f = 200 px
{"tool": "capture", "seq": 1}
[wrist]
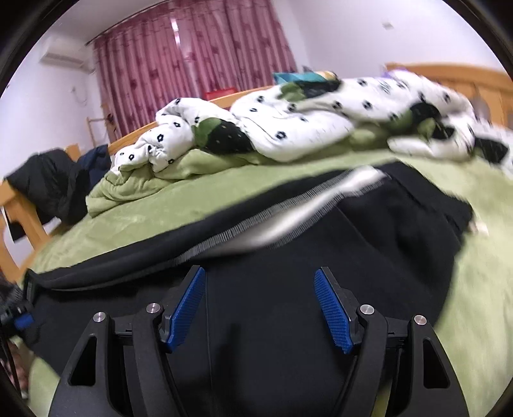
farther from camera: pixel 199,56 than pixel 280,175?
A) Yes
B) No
A) Yes
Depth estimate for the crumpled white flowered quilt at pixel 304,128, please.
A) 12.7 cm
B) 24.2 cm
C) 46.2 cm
C) 46.2 cm
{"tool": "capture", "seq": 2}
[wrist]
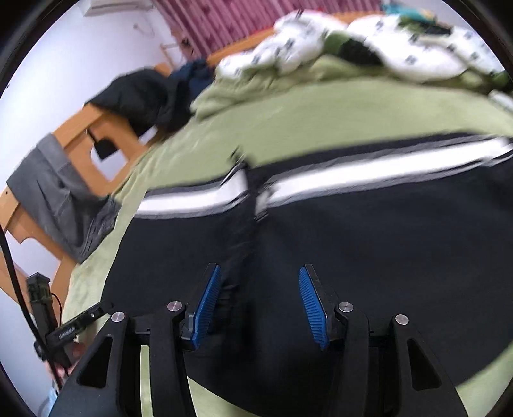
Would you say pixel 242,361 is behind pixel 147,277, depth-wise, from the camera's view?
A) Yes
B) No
B) No
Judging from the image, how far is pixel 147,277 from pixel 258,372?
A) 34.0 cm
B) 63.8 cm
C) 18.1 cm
C) 18.1 cm
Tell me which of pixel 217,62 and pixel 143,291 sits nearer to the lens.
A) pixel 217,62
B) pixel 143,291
B) pixel 143,291
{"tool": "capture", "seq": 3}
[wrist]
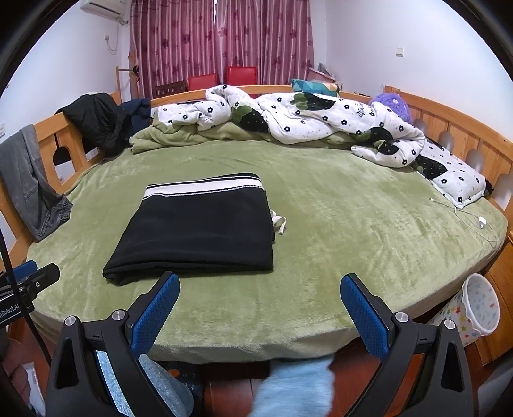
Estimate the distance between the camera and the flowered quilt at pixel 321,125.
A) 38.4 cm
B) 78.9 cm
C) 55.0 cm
B) 78.9 cm
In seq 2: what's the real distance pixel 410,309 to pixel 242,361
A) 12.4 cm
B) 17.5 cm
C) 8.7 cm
A) 12.4 cm
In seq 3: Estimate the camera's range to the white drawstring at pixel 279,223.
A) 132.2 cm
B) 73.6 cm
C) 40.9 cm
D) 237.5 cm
C) 40.9 cm
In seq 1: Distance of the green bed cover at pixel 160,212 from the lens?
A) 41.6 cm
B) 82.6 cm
A) 41.6 cm
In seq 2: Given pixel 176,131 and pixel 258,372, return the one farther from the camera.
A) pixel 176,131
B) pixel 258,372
A) pixel 176,131
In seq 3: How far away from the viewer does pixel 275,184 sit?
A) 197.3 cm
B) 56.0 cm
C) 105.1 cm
B) 56.0 cm
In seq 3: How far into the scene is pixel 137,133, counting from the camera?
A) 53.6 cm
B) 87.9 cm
B) 87.9 cm
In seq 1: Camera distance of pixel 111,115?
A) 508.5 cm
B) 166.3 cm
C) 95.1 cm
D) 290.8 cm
B) 166.3 cm
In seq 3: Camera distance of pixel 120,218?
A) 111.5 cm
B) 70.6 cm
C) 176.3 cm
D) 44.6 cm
D) 44.6 cm
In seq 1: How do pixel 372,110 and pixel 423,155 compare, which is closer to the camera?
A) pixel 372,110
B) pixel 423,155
B) pixel 423,155
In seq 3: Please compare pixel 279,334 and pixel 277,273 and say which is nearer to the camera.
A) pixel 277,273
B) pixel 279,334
B) pixel 279,334
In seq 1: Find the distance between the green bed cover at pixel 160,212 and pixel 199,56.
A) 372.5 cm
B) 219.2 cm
B) 219.2 cm
